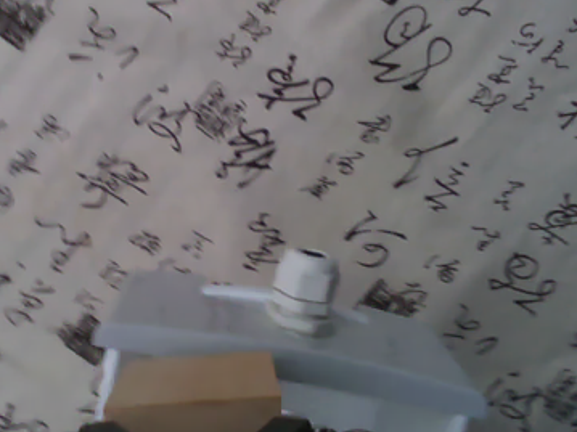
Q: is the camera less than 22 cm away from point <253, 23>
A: no
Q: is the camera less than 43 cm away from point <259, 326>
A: yes
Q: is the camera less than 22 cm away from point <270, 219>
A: no
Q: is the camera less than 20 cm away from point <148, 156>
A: no
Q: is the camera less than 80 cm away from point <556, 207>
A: yes
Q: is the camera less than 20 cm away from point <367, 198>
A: no
